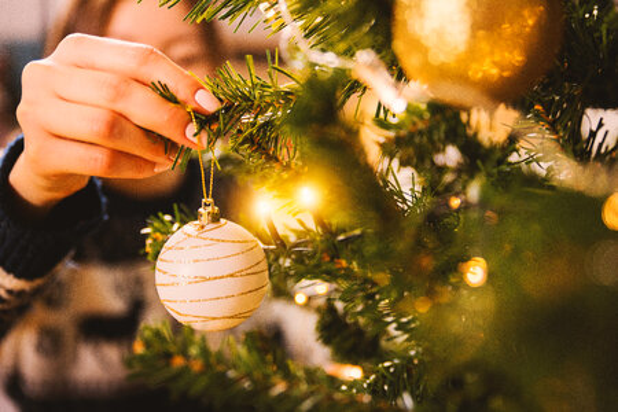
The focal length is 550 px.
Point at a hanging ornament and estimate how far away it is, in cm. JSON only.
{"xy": [212, 272], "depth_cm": 28.7}
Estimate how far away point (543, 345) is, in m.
0.158
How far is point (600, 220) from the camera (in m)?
0.153
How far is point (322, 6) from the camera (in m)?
0.248
